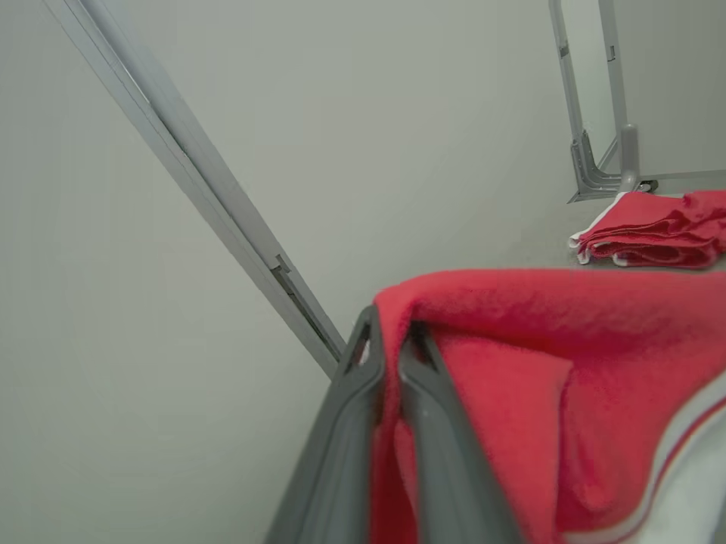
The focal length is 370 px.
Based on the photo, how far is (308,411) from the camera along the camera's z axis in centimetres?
64.8

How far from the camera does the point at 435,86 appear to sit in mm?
727

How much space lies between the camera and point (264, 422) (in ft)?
1.969

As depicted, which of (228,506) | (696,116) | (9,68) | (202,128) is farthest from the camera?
(696,116)

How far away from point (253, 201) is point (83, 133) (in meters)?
0.204

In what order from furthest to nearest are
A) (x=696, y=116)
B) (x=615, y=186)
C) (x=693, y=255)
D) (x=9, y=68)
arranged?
(x=615, y=186)
(x=696, y=116)
(x=9, y=68)
(x=693, y=255)

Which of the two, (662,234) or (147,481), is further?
(147,481)

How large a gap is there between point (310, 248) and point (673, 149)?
3.207 ft

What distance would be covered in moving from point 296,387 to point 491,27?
0.854m

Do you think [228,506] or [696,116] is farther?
[696,116]

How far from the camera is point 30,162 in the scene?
402 millimetres

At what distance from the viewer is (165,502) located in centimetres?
52.5

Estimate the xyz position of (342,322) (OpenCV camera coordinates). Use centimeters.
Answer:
(-3.7, 9.0, 67.8)

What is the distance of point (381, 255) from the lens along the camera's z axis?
71.1 cm

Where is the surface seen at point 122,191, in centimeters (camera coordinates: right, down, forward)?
(-27.7, -9.3, 45.3)

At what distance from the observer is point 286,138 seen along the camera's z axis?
569 mm

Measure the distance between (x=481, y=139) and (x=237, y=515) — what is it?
2.795 feet

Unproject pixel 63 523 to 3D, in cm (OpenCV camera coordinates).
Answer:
(-35.1, 29.6, 45.6)

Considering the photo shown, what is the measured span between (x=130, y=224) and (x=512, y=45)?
0.886 metres

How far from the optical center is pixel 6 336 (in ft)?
1.336

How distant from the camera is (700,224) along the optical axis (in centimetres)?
33.6

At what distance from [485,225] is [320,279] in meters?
0.463

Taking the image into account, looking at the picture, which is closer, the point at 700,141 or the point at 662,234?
the point at 662,234
